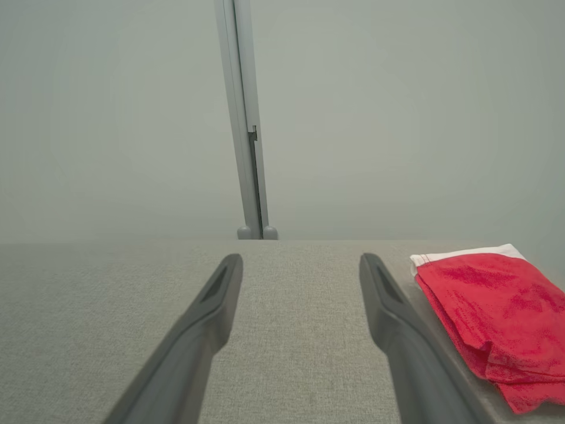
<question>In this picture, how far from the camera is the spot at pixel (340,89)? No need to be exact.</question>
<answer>Around 655 mm.</answer>
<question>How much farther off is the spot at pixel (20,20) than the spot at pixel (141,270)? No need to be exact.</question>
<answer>Around 271 mm.</answer>
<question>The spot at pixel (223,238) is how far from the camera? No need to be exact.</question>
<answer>Around 844 mm.</answer>
